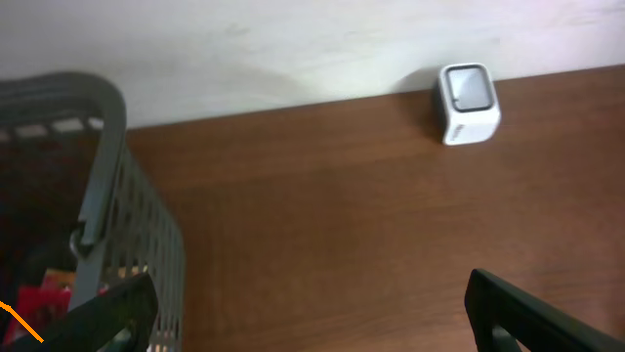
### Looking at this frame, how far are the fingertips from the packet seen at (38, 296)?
42.4 centimeters

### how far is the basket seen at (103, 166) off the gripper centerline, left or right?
15.3 centimeters left

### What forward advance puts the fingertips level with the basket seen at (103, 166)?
13.9 centimeters

